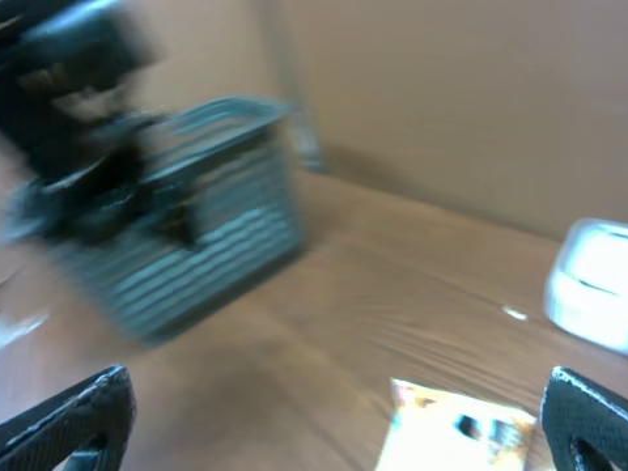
> What's the distance from my viewpoint to the point at [84, 304]?
916 millimetres
> is the point at [135, 357] further away than 1400 millimetres from cam
no
> depth check: the point at [7, 442] vs the point at [547, 106], which is farther
the point at [547, 106]
> Does the point at [530, 310] or the point at [168, 18] sit farther from the camera?
the point at [168, 18]
> How far does the camera sit from the point at [340, 121]?
933 millimetres
